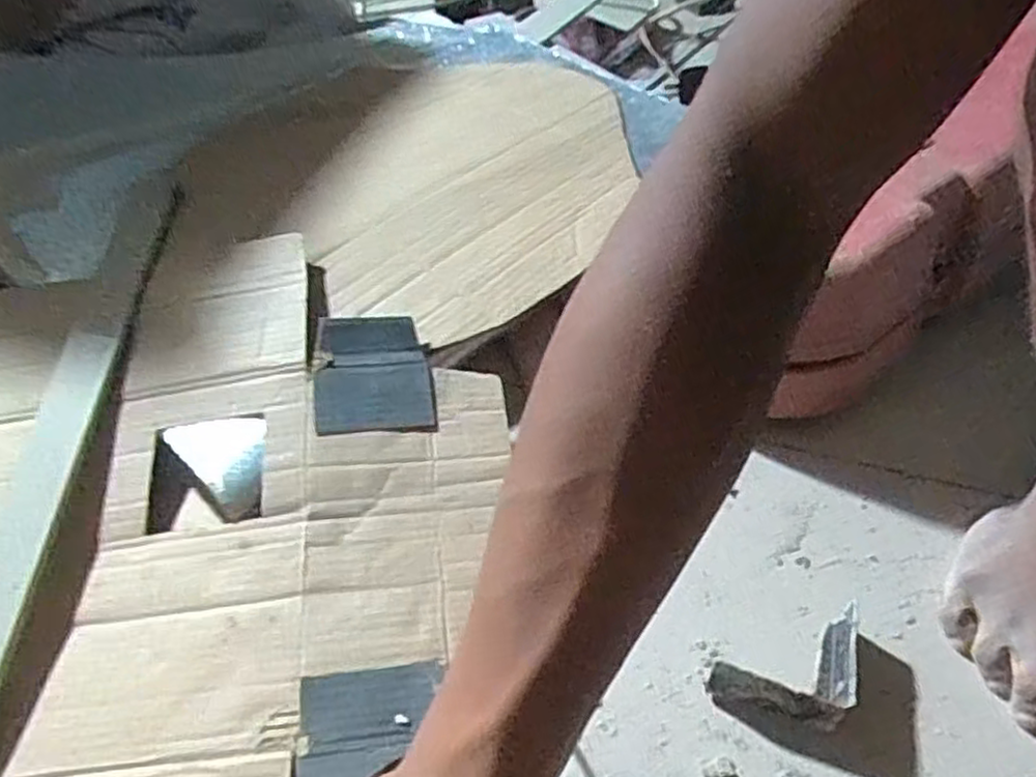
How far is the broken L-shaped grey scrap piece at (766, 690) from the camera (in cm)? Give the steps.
Endpoints: (704, 688), (859, 624)
True size ≈ 9.3 cm
Apparent size = √((859 − 704)² + (688 − 624)²) = 168 px
Focal length ≈ 750 px
Distance = focal length × true size ÷ apparent size = 750 × 9.3 ÷ 168 = 41.5 cm
